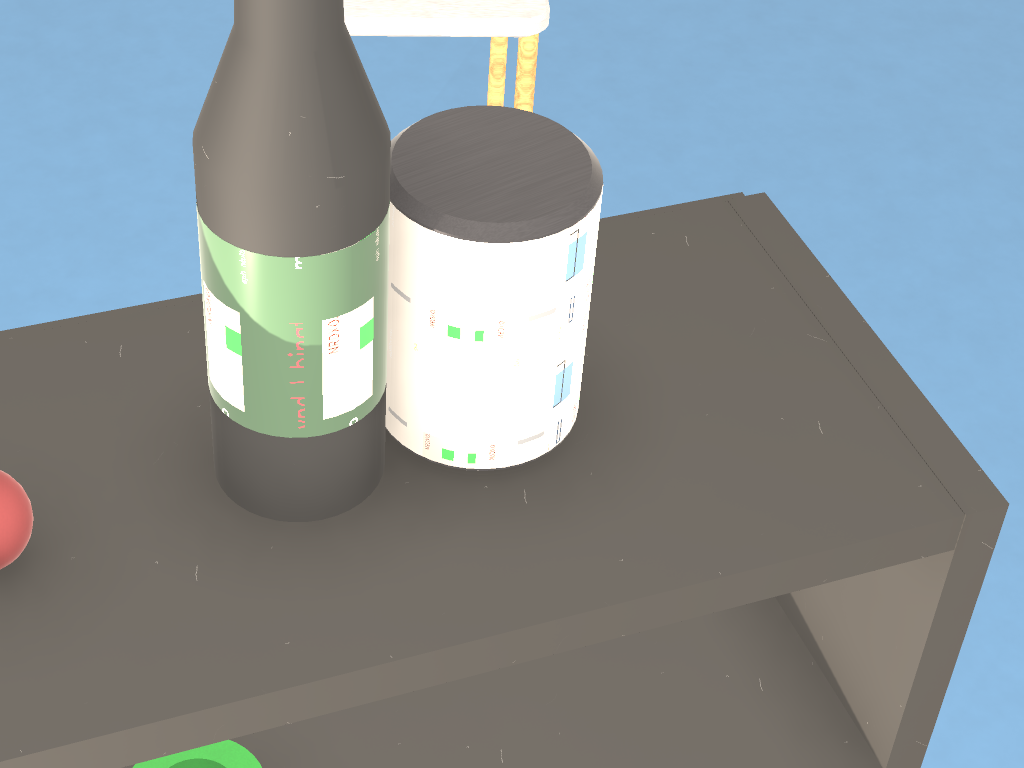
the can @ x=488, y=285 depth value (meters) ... 0.60
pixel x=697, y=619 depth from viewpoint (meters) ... 0.82
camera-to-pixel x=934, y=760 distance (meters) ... 2.28
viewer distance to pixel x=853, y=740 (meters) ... 0.77
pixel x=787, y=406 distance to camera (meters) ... 0.70
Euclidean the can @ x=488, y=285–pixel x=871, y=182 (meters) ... 2.65
